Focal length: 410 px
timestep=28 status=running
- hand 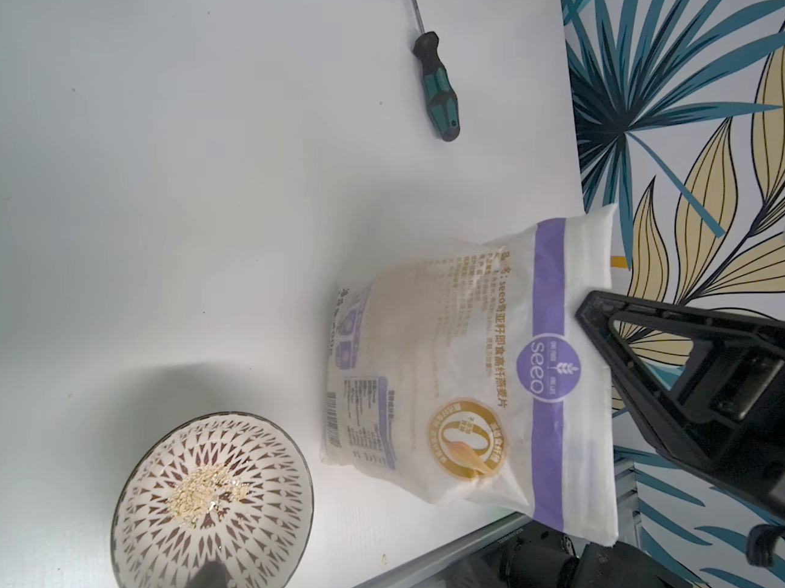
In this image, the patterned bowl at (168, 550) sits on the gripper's left.
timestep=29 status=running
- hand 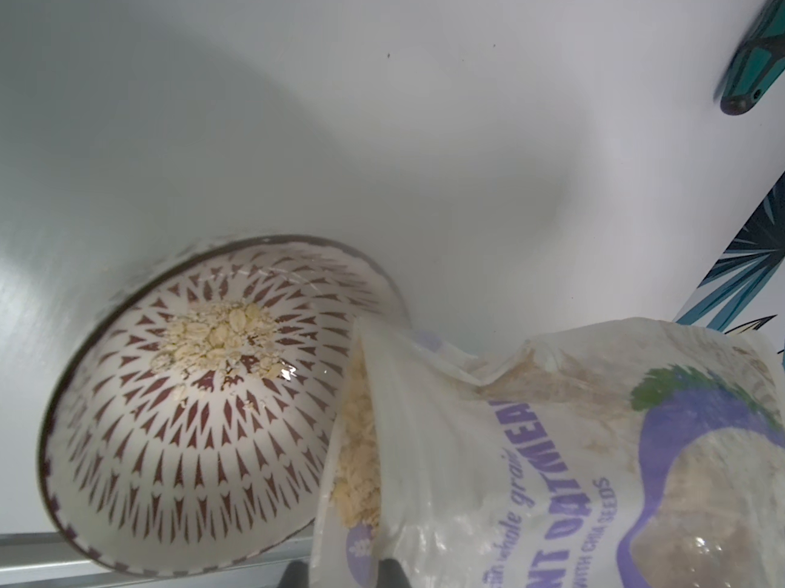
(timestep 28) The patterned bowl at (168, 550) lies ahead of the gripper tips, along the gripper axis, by 107 mm.
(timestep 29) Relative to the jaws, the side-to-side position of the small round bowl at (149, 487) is 65 mm to the left.
